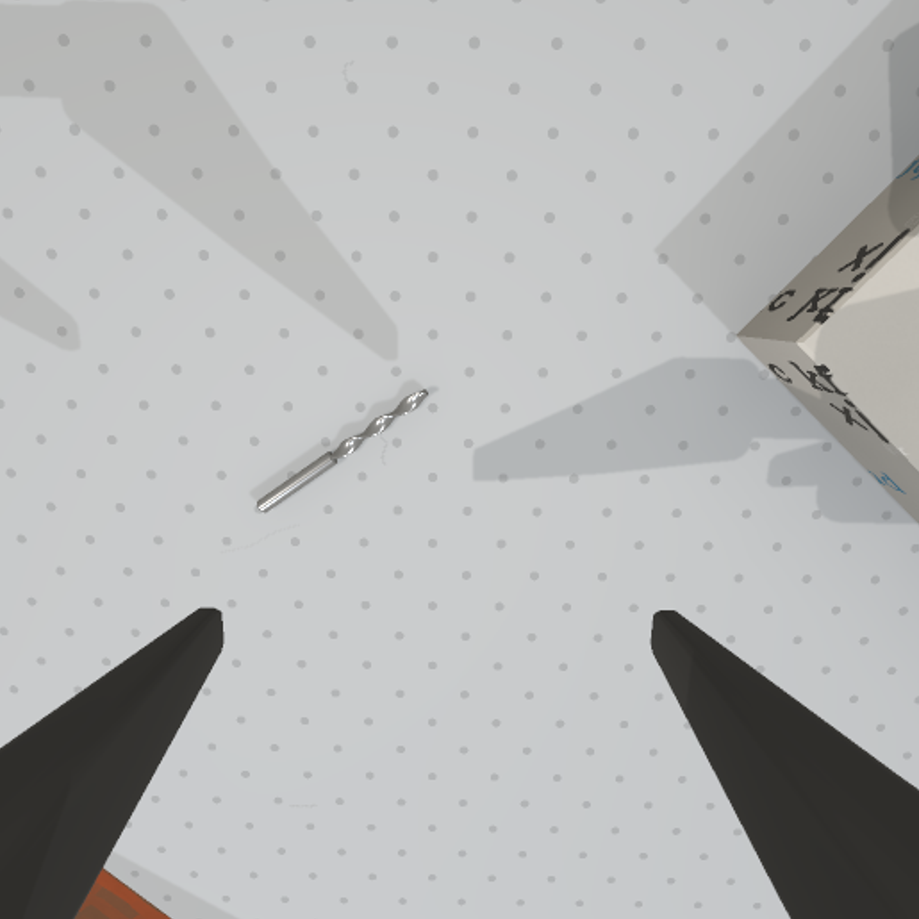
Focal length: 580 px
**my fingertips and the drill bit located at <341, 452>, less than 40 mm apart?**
No

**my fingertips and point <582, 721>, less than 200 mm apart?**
Yes

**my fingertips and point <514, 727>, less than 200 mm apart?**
Yes

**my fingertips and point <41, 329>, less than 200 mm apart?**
Yes

